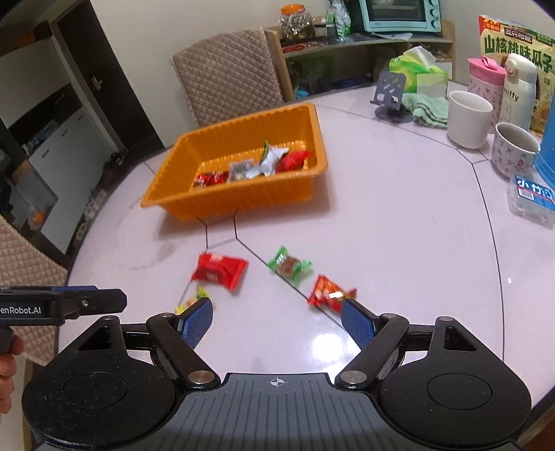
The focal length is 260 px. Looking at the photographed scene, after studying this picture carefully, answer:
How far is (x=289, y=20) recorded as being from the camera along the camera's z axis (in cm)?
85.7

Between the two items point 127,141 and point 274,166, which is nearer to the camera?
point 274,166

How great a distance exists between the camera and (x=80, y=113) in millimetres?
2001

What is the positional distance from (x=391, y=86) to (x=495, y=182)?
26.5cm

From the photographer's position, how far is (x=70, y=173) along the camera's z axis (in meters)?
1.848

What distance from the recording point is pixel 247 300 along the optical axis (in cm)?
29.1

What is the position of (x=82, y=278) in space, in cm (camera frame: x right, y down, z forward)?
(-38.3, 7.6, 39.8)

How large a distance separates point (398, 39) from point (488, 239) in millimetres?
1050

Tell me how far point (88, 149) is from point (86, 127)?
28.2 cm

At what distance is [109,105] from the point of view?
230.1cm

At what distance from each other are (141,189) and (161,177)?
174mm

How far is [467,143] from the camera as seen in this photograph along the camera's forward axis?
0.338 metres

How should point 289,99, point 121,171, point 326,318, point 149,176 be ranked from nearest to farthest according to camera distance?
point 326,318
point 149,176
point 289,99
point 121,171

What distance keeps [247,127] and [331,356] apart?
1.335 feet

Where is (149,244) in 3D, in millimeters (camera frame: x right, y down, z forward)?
(-214, 7, 397)

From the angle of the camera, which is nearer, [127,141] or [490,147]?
[490,147]

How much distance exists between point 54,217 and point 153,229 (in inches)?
80.78

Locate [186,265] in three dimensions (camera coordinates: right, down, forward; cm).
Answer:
(-12.7, 3.6, 34.7)

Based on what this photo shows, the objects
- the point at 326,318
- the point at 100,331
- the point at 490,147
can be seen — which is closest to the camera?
the point at 100,331

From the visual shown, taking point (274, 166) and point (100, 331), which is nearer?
point (100, 331)

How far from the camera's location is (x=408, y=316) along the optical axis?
23.0 centimetres

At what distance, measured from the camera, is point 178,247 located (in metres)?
0.373

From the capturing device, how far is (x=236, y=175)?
40.0 cm
